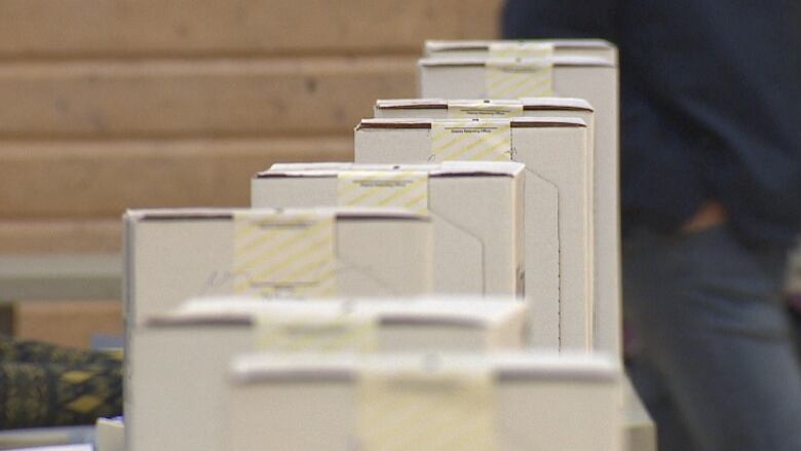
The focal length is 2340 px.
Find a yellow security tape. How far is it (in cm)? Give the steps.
Location: (284, 254)
Opposite edges: (234, 249), (335, 260)
Size in pixels = √((335 - 234)² + (260 - 249)²) = 102 px
Physical size ≈ 8.2 cm
Distance from the camera = focal length × physical size / size in pixels = 2340 × 8.2 / 102 = 188.1 cm
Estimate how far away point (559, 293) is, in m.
2.353
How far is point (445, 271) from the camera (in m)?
2.056
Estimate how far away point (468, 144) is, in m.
2.357
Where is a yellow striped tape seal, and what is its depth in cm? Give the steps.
Location: (316, 333)
Opposite edges: (256, 333), (377, 334)
Size in pixels = √((377 - 256)² + (334 - 333)²) = 121 px
Physical size ≈ 8.6 cm
Distance from the camera = focal length × physical size / size in pixels = 2340 × 8.6 / 121 = 166.3 cm
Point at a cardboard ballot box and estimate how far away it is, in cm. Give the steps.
Location: (272, 254)
Opposite edges: (126, 260), (430, 250)
Size in pixels = √((430 - 126)² + (260 - 250)²) = 304 px
Physical size ≈ 24.6 cm
Distance from the camera = focal length × physical size / size in pixels = 2340 × 24.6 / 304 = 189.4 cm
